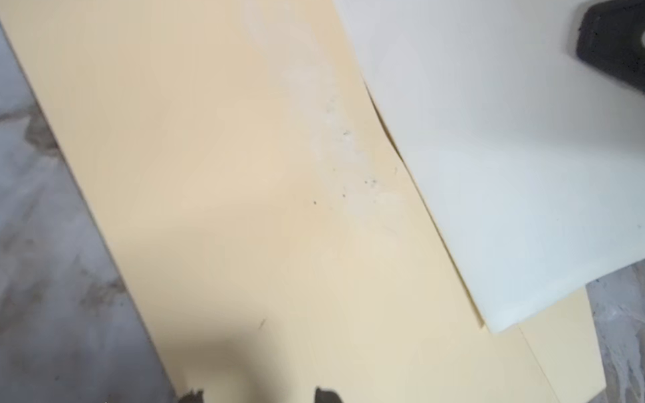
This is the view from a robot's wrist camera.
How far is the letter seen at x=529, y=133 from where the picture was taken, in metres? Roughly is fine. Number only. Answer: 0.15
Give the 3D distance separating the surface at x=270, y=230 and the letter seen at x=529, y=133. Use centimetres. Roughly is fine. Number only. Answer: 9
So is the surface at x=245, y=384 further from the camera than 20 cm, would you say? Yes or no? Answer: No
